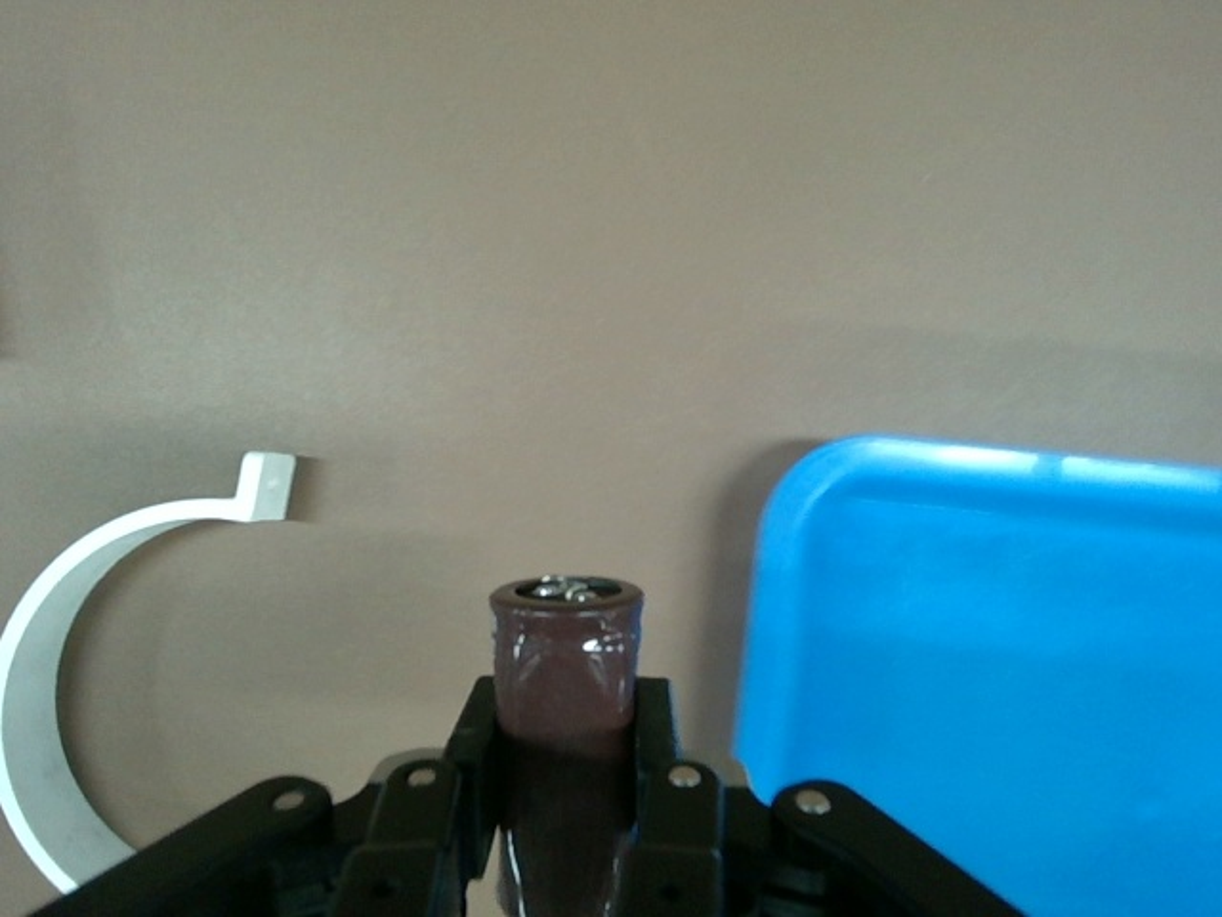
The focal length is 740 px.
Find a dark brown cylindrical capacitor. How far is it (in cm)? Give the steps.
Pixel: (566, 629)
Edges: (508, 746), (629, 746)
Span in pixels = 629 − 508 = 121 px
True span ≈ 2.2 cm
Distance from the camera = focal length × true span ÷ span in pixels = 740 × 2.2 ÷ 121 = 13.5 cm
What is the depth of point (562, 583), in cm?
15.1
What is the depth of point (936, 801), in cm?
28.4
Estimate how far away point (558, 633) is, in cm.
13.1
